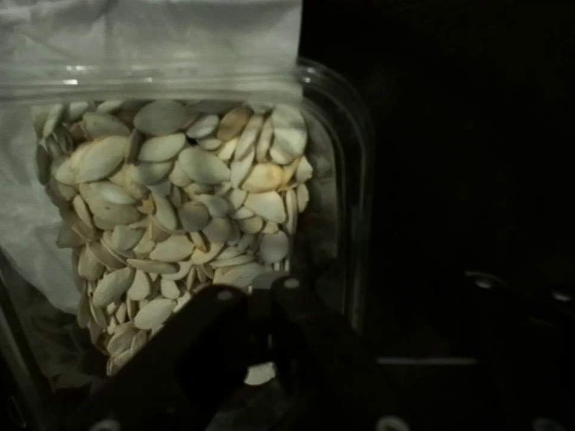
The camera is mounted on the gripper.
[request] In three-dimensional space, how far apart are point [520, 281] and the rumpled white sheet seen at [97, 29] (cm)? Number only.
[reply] 24.1
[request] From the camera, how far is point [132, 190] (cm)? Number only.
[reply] 17.3
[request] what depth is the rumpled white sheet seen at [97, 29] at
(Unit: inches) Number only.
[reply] 6.2
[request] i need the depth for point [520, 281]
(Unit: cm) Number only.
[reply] 24.8
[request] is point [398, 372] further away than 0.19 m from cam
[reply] No.
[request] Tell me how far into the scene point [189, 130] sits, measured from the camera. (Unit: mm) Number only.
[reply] 167
